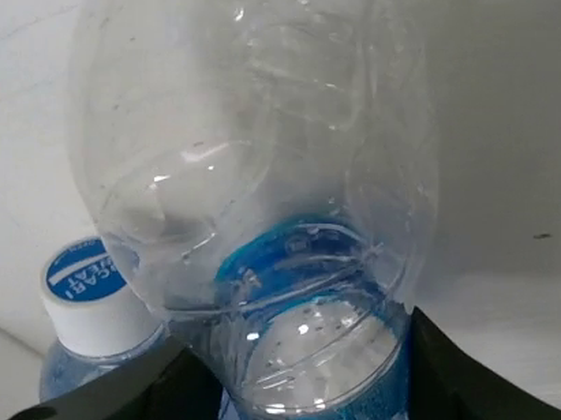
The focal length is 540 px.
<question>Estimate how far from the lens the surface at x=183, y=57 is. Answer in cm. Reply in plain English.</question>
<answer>Relative to the camera, the surface at x=183, y=57 sits at a depth of 13.0 cm.</answer>
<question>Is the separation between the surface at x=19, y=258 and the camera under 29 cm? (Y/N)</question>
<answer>Y</answer>
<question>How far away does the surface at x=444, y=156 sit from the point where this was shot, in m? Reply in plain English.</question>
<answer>The surface at x=444, y=156 is at a depth of 0.128 m.</answer>
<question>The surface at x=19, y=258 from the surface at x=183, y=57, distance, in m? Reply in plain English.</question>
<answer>The distance separating the surface at x=19, y=258 and the surface at x=183, y=57 is roughly 0.120 m.</answer>
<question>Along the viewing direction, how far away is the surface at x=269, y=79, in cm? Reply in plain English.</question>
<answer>From the lens, the surface at x=269, y=79 is about 12.7 cm away.</answer>
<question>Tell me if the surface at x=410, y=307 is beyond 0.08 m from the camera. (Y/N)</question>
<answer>Y</answer>
